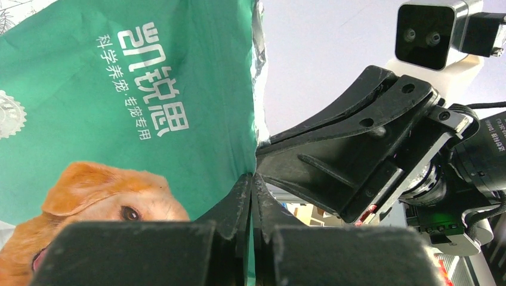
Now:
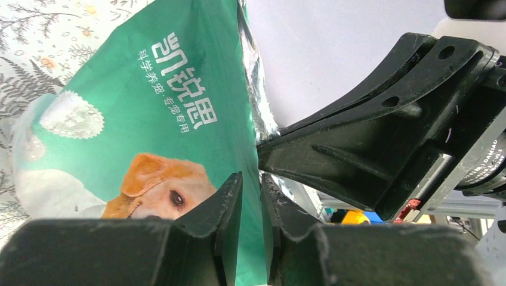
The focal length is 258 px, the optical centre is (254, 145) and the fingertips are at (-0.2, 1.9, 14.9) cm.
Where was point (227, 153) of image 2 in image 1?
[196, 163]
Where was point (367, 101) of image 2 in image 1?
[345, 119]
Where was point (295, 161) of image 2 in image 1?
[281, 169]
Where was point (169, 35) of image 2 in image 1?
[146, 24]
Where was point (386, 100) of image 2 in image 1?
[362, 120]
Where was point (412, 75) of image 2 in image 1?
[381, 102]
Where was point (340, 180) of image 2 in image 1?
[314, 187]
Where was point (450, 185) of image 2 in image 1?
[398, 193]
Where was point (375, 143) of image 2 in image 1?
[343, 156]
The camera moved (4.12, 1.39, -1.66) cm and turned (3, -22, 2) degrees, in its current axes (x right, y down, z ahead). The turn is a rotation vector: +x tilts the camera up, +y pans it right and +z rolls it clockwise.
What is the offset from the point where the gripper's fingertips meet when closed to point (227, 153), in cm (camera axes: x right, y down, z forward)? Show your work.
Same point in image 1: (196, 163)
Lens distortion: small
Without the rotation = (196, 163) rotated by (-3, 22, -2) degrees = (297, 177)
Disparity in x = 297 - 227 = 70 px
Pixels from centre = 297 - 254 = 43 px
Depth = (focal length × move right - pixels from centre × move ahead) / disparity = (258 × 4.12 - 43 × (-1.66)) / 70 = (1062.96 - (-71.38)) / 70 = 1134.34 / 70 = 16.2 cm
Right of the camera = (x - centre x) × depth / focal length = (227 - 254) × 16.2 / 258 = -1.7 cm
Down from the camera = (y - centre y) × depth / focal length = (153 - 145) × 16.2 / 258 = 0.5 cm
Offset = (right, down, depth) - fingertips = (-1.7, 0.5, 16.2) - (-0.2, 1.9, 14.9) = (-1.5, -1.4, 1.3) cm
If I closed now, would that point be between the fingertips? no
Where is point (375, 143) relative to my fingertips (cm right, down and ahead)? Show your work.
Same point in image 1: (343, 156)
Lens distortion: small
Without the rotation = (343, 156) rotated by (-3, 22, -2) degrees = (480, 168)
Disparity in x = 480 - 375 = 105 px
Pixels from centre = 480 - 254 = 226 px
Depth = (focal length × move right - pixels from centre × move ahead) / disparity = (258 × 4.12 - 226 × (-1.66)) / 105 = (1062.96 - (-375.16)) / 105 = 1438.12 / 105 = 13.7 cm
Right of the camera = (x - centre x) × depth / focal length = (375 - 254) × 13.7 / 258 = 6.4 cm
Down from the camera = (y - centre y) × depth / focal length = (143 - 145) × 13.7 / 258 = -0.1 cm
Offset = (right, down, depth) - fingertips = (6.4, -0.1, 13.7) - (-0.2, 1.9, 14.9) = (6.6, -2.0, -1.2) cm
If I closed now, would that point be between the fingertips? no
